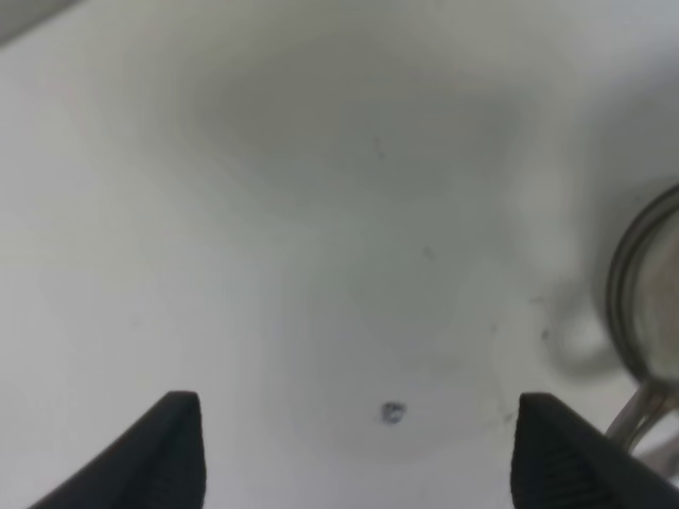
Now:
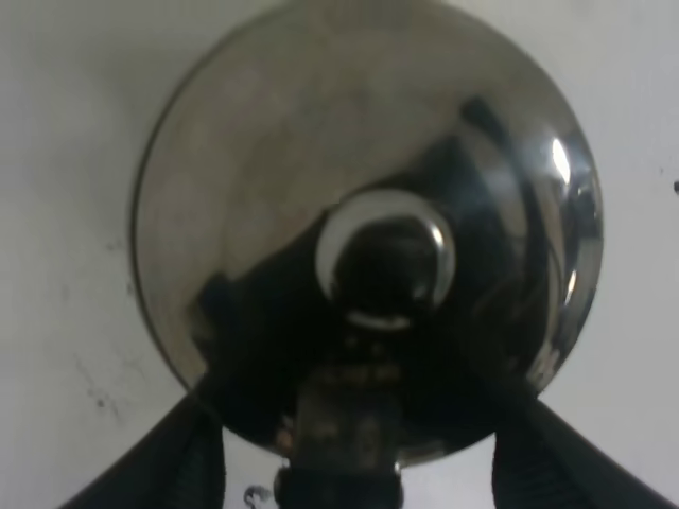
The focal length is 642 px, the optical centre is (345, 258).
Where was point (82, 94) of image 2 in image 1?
[520, 194]
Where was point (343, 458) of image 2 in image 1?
out of view
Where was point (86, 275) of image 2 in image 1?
[504, 329]
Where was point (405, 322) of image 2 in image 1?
out of view
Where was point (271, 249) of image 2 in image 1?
out of view
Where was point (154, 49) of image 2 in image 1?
[581, 165]
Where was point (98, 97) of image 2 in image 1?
[532, 197]
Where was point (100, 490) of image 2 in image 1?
on the gripper
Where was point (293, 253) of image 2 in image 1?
out of view
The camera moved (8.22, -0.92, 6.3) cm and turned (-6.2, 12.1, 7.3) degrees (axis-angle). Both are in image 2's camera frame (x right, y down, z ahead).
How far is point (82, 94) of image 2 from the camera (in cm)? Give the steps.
In image 1: (520, 194)
Lens distortion: small
Without the rotation = (520, 194) rotated by (6.2, -12.1, -7.3) degrees = (369, 113)
Shift in x = 369 - 82 = 287 px
Pixels from centre = 369 - 345 = 24 px
Depth = (focal length × move right - pixels from centre × move ahead) / shift = (642 × 8.22 - 24 × 6.3) / 287 = (5277.24 - 151.2) / 287 = 5126.04 / 287 = 17.9 cm
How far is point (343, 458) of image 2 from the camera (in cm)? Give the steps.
In image 1: out of view, so can't triangulate
Estimated depth ≈ 9.6 cm
